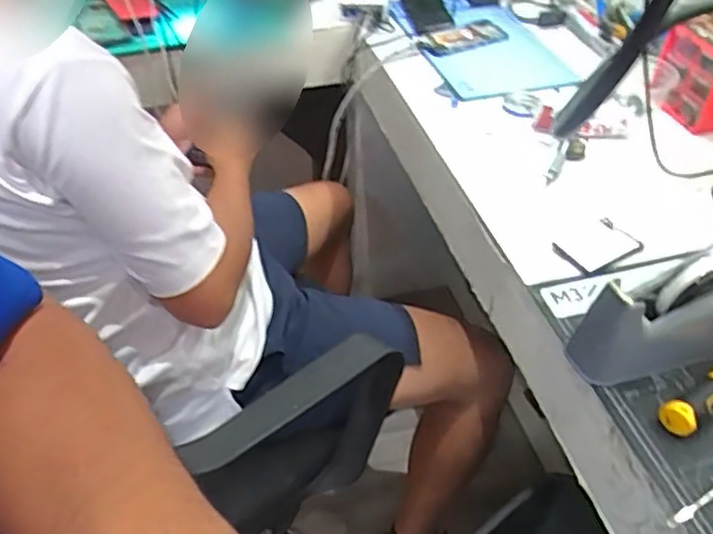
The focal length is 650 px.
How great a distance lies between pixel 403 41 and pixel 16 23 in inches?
24.49

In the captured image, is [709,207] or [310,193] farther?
[310,193]

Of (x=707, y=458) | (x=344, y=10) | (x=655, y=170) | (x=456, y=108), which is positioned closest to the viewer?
(x=707, y=458)

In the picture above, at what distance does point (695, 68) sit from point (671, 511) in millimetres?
729

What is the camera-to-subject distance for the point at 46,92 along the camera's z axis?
572mm

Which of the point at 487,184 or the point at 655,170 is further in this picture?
the point at 487,184

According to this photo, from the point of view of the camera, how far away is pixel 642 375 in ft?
2.087

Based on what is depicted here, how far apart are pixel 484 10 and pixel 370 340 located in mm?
745

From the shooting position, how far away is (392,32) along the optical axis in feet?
3.812

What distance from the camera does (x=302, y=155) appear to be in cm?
171.1

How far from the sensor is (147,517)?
0.219m

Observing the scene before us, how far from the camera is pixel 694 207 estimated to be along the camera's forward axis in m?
0.883

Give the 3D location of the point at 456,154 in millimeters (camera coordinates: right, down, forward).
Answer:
(164, -185, 1062)

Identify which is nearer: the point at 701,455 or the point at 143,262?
the point at 701,455

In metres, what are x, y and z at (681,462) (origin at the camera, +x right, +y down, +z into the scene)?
(0.292, 0.176, 0.580)

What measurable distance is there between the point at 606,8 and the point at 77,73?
987 mm

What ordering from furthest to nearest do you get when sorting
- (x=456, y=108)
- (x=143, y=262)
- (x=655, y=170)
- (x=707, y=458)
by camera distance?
(x=456, y=108)
(x=655, y=170)
(x=143, y=262)
(x=707, y=458)

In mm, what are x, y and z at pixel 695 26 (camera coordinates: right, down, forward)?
(496, -353, 947)

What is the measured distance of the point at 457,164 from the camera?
42.09 inches

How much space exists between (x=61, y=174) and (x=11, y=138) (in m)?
0.051

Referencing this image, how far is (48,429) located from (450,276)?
1.400 m

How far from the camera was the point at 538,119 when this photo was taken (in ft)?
3.091

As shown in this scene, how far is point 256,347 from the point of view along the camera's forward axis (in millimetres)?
789
